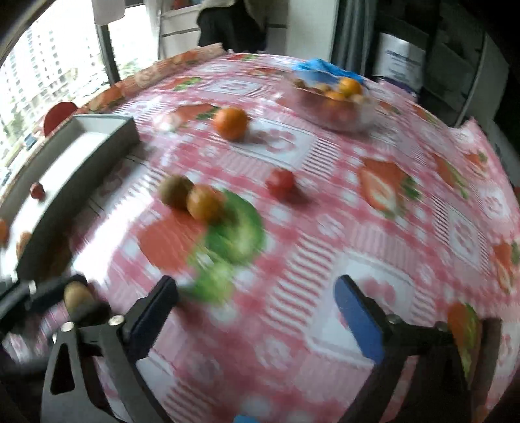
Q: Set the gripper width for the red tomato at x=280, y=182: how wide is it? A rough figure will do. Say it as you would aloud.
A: Nineteen millimetres.
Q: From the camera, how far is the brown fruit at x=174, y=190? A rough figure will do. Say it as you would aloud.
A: One hundred thirty millimetres.
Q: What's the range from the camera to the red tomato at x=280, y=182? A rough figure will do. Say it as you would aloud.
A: One hundred thirty-seven millimetres.
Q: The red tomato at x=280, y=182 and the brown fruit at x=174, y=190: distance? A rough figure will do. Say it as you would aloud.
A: Seventy-four millimetres.
